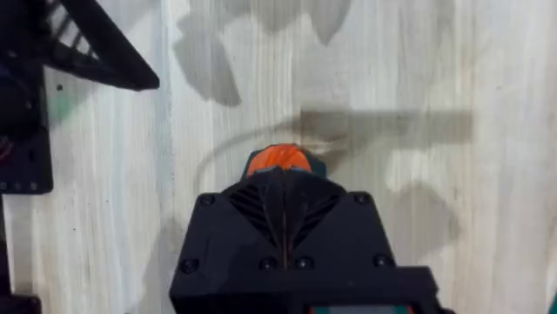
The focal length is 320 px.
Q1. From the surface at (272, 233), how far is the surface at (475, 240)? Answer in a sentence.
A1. Measured in 3D, the distance from the surface at (272, 233) to the surface at (475, 240) is 24.6 cm.

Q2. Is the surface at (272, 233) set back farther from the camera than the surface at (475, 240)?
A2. no

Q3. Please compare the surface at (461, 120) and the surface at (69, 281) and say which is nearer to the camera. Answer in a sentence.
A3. The surface at (461, 120) and the surface at (69, 281) differ in depth, and the closer of them is the surface at (461, 120).

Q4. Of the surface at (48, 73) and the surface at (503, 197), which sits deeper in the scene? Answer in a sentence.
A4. Of the surface at (48, 73) and the surface at (503, 197), the one with the larger depth is the surface at (48, 73).

